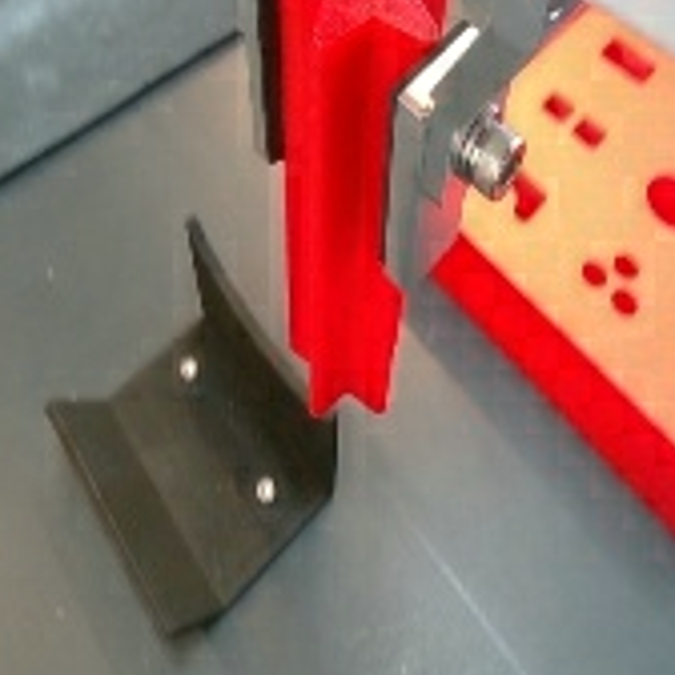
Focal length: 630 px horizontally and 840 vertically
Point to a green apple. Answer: I don't see a green apple.
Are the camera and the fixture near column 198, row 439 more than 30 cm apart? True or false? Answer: true
